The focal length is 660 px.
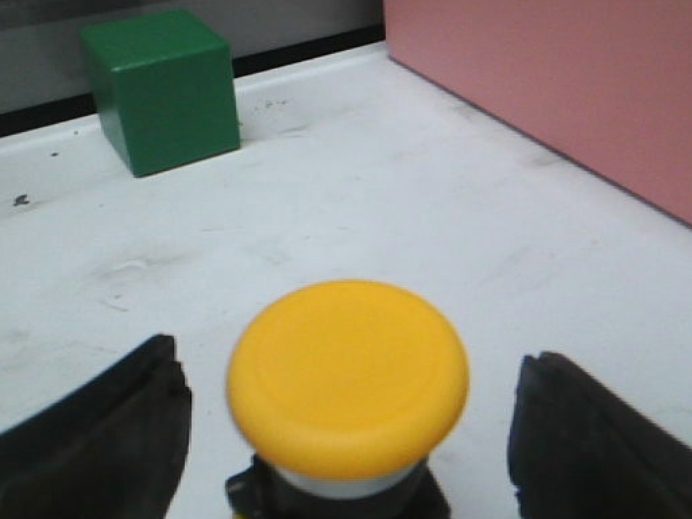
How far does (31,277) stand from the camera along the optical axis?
0.23m

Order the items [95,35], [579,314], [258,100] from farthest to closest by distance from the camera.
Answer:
[258,100] > [95,35] > [579,314]

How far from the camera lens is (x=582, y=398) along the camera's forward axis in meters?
0.09

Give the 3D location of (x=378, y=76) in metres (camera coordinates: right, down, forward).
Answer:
(0.018, -0.101, 0.363)

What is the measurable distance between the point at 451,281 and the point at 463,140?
9.8 centimetres

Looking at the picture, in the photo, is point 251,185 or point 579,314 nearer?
point 579,314

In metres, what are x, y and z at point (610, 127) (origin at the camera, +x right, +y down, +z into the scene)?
(0.103, -0.052, 0.256)

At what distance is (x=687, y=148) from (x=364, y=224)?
119 millimetres

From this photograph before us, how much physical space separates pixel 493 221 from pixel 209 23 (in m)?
0.18

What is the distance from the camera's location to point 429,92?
0.34 m

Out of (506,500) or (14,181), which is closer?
(506,500)

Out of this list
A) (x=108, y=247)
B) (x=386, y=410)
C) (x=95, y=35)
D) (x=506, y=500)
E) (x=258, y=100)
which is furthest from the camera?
(x=258, y=100)

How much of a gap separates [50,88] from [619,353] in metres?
0.27

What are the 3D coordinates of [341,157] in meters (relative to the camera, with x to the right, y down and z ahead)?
(-0.002, -0.047, 0.299)

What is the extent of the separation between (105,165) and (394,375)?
229 mm

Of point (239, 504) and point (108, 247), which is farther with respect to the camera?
point (108, 247)

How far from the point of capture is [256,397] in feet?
0.33

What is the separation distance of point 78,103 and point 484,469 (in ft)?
0.86

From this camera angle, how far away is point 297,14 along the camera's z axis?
35.8cm

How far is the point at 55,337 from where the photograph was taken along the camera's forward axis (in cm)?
21.3

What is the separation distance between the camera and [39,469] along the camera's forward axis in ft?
0.25

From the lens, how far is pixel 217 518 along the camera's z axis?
0.17 metres

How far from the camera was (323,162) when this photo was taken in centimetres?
29.5
